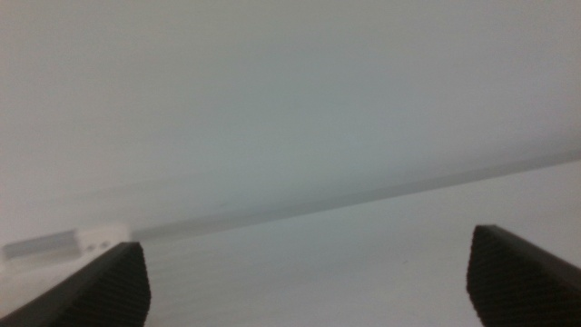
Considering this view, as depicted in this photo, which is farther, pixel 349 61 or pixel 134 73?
pixel 349 61

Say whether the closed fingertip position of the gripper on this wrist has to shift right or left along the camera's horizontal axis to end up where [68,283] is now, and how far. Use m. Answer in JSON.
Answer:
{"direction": "left", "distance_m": 0.054}

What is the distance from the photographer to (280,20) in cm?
54.0

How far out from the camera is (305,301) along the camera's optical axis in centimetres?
54.6

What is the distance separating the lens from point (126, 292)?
0.087 meters

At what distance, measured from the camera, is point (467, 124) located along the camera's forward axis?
2.307 feet

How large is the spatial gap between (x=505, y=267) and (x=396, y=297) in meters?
0.487

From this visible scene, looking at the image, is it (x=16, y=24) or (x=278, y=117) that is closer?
(x=16, y=24)

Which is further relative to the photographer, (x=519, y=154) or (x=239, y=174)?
(x=519, y=154)

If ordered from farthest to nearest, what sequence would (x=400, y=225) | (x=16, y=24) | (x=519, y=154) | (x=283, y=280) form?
(x=519, y=154) → (x=400, y=225) → (x=283, y=280) → (x=16, y=24)

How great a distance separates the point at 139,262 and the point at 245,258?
522 millimetres

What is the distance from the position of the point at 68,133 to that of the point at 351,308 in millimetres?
442

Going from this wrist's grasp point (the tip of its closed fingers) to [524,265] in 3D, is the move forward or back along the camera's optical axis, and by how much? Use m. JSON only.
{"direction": "back", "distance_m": 0.027}

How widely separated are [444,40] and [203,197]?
443 millimetres

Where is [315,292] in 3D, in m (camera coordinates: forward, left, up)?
(0.557, -0.028, -0.171)

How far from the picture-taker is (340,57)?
589 mm

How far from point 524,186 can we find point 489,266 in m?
0.726

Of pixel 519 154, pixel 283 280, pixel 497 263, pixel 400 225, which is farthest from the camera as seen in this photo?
pixel 519 154

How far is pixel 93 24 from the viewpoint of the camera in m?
0.490

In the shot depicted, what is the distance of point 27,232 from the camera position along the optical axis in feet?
2.061

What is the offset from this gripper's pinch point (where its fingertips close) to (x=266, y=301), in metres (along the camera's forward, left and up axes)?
(0.430, 0.042, -0.152)

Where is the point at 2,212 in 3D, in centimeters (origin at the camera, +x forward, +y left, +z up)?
(59.6, 42.4, -6.7)

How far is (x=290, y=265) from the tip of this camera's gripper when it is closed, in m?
0.495

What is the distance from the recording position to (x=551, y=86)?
0.694 meters

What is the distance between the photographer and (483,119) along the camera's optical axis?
70.3 centimetres

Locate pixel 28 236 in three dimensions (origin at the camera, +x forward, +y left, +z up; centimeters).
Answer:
(63.2, 40.8, -10.8)

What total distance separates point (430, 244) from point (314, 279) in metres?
0.186
